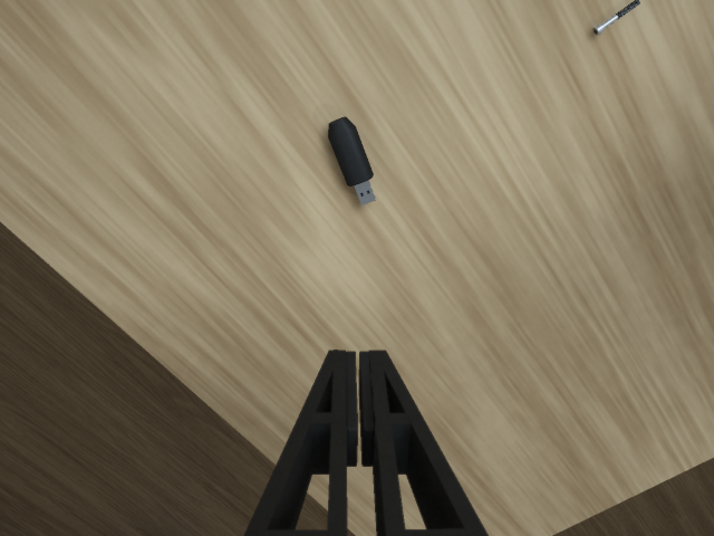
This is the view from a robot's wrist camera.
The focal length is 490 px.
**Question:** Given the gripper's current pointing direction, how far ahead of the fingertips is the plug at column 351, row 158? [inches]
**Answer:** Approximately 6 inches.

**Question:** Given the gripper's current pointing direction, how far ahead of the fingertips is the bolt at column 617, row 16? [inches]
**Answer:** Approximately 6 inches.

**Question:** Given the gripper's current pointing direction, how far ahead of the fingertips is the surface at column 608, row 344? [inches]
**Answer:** Approximately 6 inches.

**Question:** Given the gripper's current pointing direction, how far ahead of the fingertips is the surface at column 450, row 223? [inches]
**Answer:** Approximately 6 inches.

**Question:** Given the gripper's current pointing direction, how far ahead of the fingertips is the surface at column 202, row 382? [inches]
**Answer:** Approximately 6 inches.

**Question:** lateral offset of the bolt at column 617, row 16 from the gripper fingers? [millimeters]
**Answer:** Right 126 millimeters.

